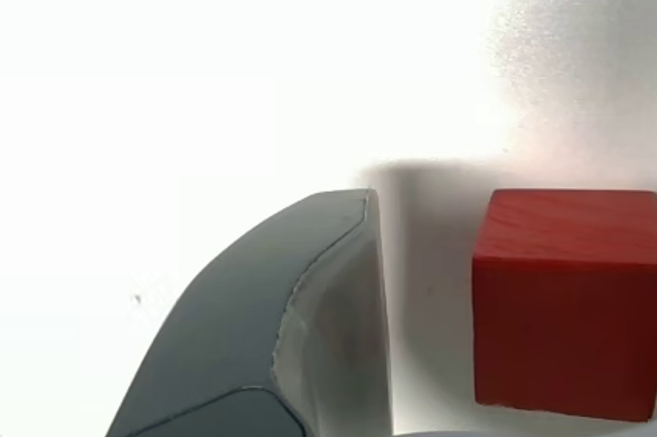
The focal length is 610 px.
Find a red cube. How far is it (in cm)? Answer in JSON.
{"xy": [569, 264], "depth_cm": 12.0}
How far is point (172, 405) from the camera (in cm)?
7.5
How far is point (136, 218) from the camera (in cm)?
20.0
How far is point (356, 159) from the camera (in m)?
0.169
